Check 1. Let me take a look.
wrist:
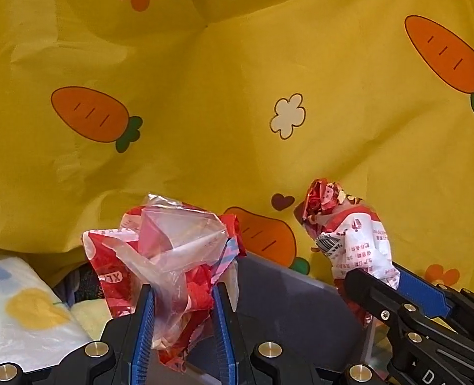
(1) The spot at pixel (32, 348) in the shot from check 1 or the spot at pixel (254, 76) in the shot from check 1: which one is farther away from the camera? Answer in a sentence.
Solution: Between the spot at pixel (254, 76) in the shot from check 1 and the spot at pixel (32, 348) in the shot from check 1, the one that lies farther from the camera is the spot at pixel (254, 76) in the shot from check 1.
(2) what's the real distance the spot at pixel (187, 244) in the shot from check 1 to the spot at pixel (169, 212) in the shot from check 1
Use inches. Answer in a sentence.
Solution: The direct distance between the spot at pixel (187, 244) in the shot from check 1 and the spot at pixel (169, 212) in the shot from check 1 works out to 0.8 in.
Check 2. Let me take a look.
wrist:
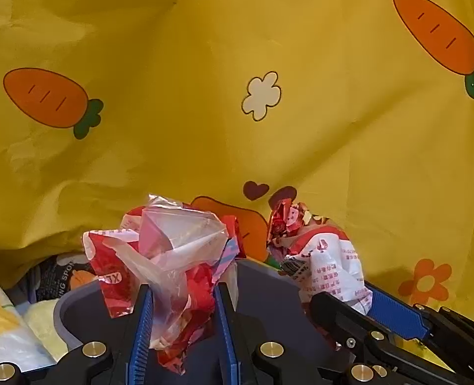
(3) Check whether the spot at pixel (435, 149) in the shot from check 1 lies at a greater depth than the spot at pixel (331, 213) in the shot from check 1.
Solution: yes
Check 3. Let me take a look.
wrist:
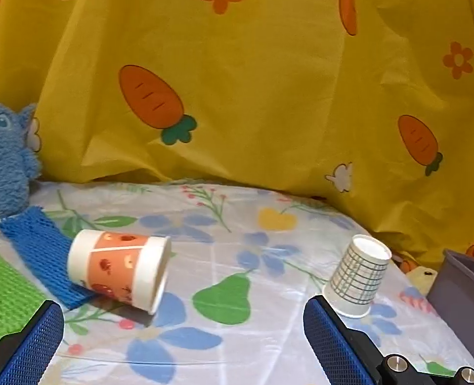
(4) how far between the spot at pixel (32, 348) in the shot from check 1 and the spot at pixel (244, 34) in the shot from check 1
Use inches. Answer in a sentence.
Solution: The actual distance between the spot at pixel (32, 348) in the shot from check 1 and the spot at pixel (244, 34) in the shot from check 1 is close to 20.8 in.
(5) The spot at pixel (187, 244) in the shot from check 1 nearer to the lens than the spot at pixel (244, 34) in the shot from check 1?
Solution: yes
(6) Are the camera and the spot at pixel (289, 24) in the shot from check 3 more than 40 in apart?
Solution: no
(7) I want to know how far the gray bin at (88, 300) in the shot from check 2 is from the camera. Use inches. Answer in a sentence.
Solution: In camera coordinates, the gray bin at (88, 300) in the shot from check 2 has a depth of 8.8 in.
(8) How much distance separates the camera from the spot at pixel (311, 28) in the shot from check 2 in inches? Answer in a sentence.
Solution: The camera depth at the spot at pixel (311, 28) in the shot from check 2 is 13.8 in.
